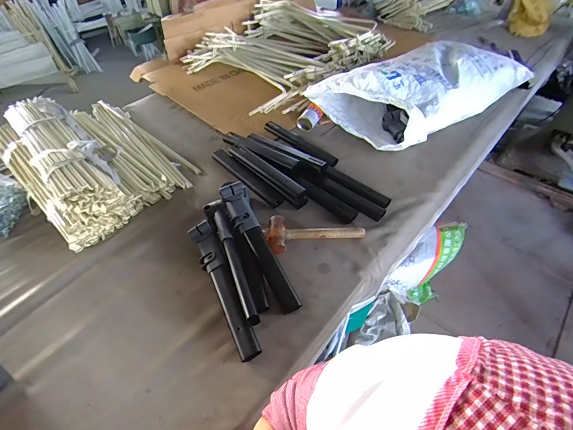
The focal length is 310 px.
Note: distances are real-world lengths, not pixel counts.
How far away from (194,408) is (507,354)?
1.956ft

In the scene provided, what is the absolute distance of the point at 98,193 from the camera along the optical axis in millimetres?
827

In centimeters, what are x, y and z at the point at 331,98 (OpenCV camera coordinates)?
(17.9, -46.9, 125.8)

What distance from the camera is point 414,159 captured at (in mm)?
1070

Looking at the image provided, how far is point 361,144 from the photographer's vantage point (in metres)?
1.116

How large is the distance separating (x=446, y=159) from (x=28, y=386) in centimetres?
129.6

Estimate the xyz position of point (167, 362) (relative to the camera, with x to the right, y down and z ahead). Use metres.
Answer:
(-0.258, 0.319, 0.679)

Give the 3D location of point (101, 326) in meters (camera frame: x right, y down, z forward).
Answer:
(-0.435, 0.263, 0.737)

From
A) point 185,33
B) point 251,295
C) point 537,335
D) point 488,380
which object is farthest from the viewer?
point 185,33

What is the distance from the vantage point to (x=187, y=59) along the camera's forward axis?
1.539m

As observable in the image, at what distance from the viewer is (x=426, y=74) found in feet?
3.813

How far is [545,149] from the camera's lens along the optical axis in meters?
2.244

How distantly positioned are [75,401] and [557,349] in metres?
1.840

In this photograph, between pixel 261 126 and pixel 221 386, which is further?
pixel 261 126

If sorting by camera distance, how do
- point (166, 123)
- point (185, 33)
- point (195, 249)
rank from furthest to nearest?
point (185, 33), point (166, 123), point (195, 249)

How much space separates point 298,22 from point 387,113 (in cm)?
102.1

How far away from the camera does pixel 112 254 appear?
87.1 centimetres

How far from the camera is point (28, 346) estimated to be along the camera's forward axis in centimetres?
70.9

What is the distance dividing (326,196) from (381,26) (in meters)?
1.355

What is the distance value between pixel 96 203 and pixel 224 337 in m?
0.498

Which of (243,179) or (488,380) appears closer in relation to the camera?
(488,380)

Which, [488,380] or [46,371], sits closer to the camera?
[488,380]

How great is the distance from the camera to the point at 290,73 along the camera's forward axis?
135.9 cm
